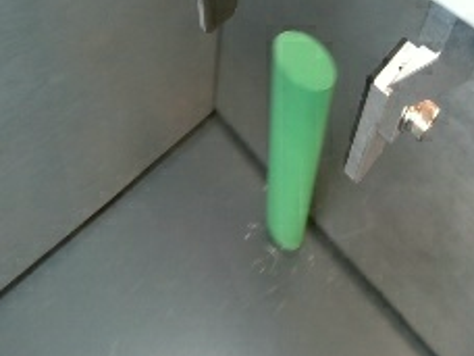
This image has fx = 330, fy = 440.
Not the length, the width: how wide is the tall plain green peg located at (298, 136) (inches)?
Something like 1.5 inches.
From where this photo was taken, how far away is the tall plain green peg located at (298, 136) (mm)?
Somewhere near 202 millimeters.
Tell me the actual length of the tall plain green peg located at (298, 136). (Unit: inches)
About 6.0 inches.
